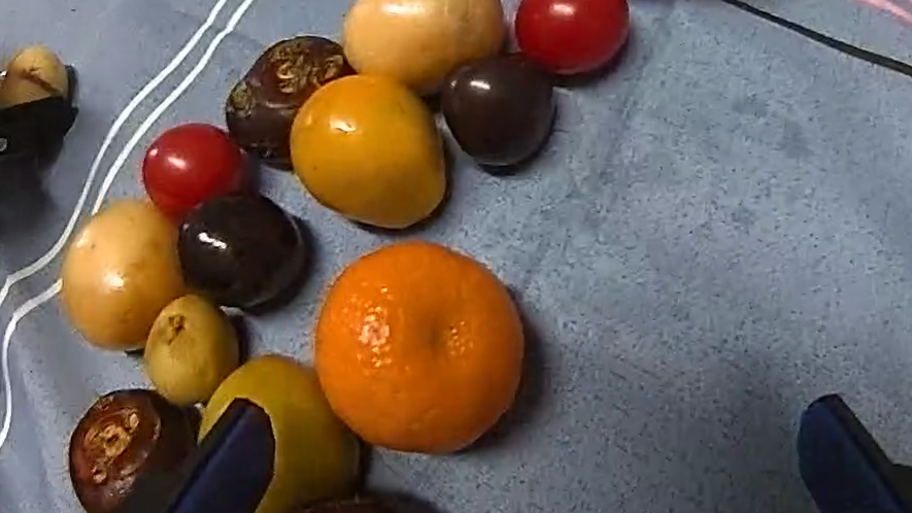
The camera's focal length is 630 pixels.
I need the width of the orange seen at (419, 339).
4.4 centimetres
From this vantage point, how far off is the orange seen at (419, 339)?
12.0 centimetres
